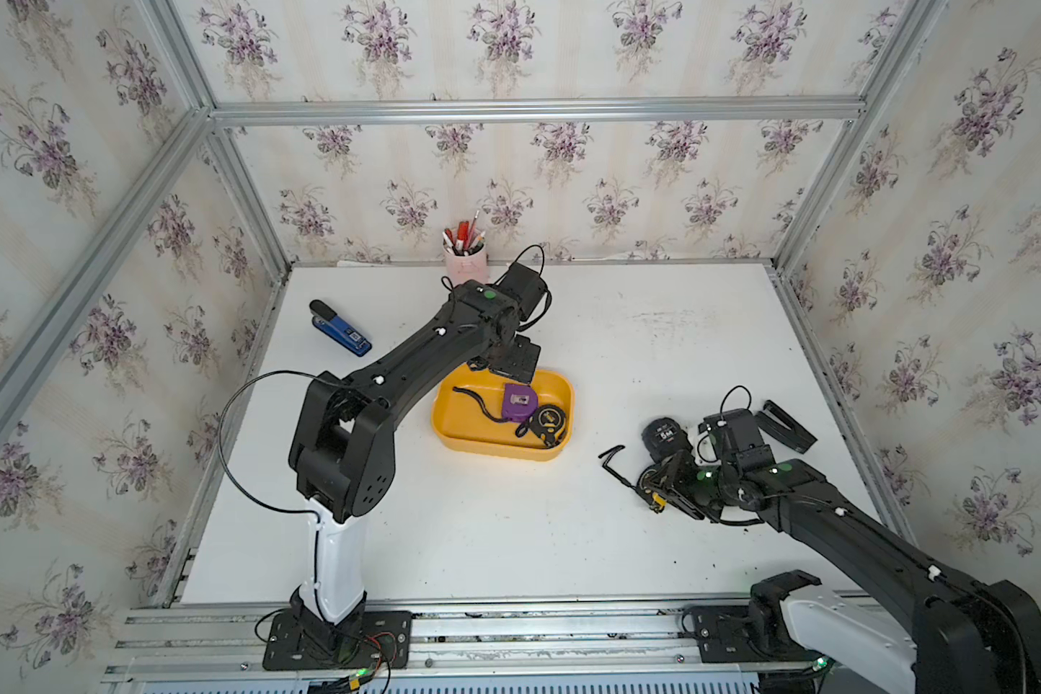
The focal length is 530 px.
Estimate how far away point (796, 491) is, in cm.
59.6
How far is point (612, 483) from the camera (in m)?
0.91
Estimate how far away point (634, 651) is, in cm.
74.0
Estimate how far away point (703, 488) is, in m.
0.74
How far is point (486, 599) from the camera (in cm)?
79.8
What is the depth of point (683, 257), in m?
1.27
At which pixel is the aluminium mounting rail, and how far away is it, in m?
(626, 659), 0.738 m
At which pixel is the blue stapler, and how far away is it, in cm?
(329, 323), 108.2 cm
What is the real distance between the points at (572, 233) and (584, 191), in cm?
12.1
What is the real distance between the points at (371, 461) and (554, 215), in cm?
79.9
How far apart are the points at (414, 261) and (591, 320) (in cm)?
44.1
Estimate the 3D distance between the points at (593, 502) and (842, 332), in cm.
64.3
